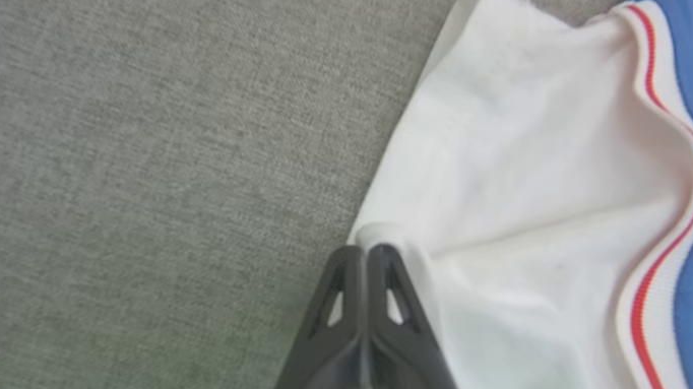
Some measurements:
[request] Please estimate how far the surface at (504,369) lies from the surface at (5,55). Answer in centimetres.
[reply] 13.6cm
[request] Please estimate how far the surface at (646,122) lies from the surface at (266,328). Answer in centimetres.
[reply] 11.5cm
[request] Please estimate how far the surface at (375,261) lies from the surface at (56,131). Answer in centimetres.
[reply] 7.9cm
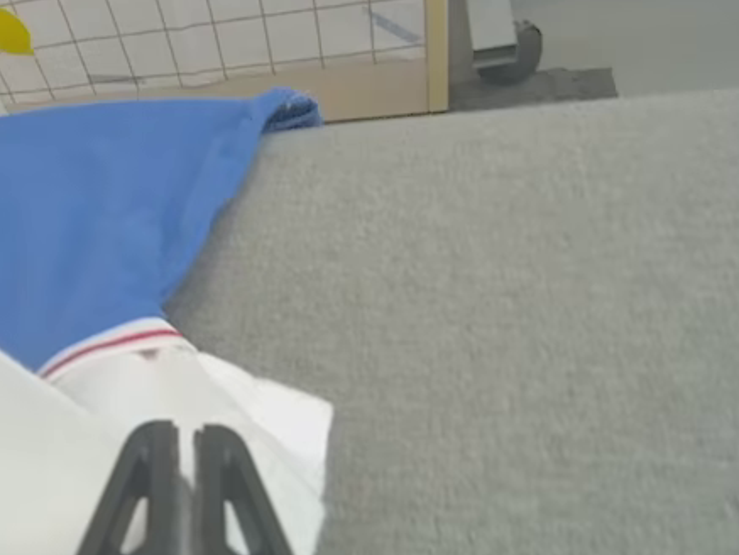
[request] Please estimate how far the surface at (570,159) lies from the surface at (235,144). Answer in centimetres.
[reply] 11.8cm
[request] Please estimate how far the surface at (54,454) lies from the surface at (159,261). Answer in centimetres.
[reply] 14.0cm
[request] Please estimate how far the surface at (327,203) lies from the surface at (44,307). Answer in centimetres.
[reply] 10.7cm
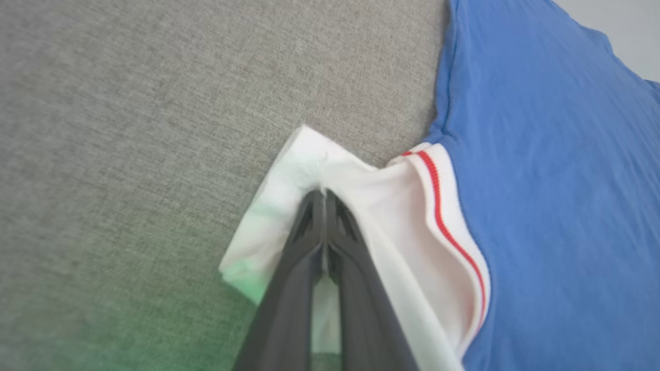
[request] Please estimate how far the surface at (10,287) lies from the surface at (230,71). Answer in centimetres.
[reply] 9.3cm
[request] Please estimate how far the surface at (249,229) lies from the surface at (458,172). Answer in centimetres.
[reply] 8.7cm
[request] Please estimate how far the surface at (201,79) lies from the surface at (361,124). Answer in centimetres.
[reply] 6.4cm
